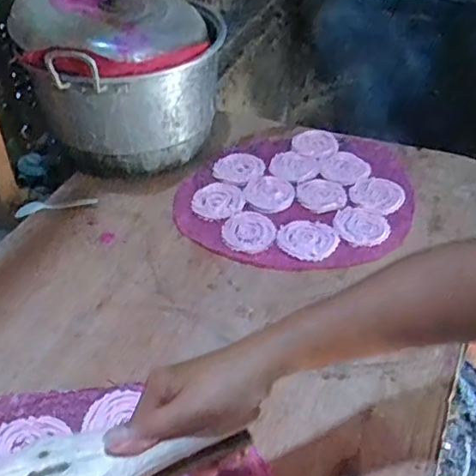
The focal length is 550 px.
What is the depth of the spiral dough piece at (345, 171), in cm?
88.2
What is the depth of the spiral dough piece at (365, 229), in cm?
79.1
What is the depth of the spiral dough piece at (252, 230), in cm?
79.7
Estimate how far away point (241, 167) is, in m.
0.903
